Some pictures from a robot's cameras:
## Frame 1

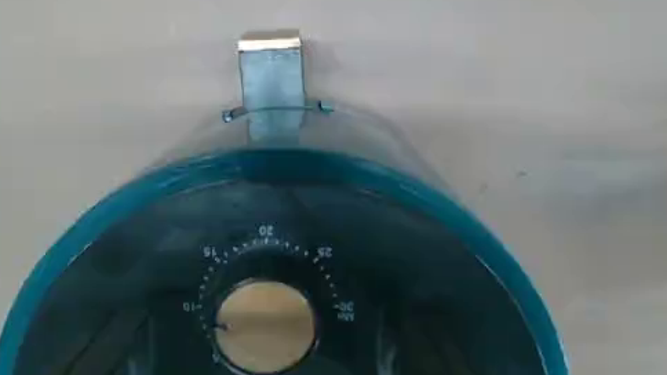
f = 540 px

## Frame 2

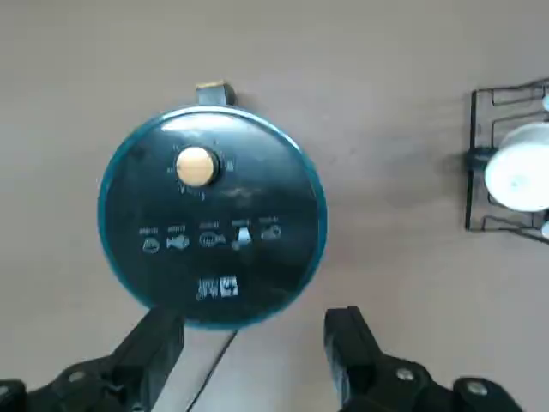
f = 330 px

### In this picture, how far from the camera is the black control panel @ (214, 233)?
0.300 m

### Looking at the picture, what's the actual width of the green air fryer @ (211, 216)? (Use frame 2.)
0.208 m

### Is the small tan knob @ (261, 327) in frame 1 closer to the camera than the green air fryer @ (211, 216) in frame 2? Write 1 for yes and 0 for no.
1

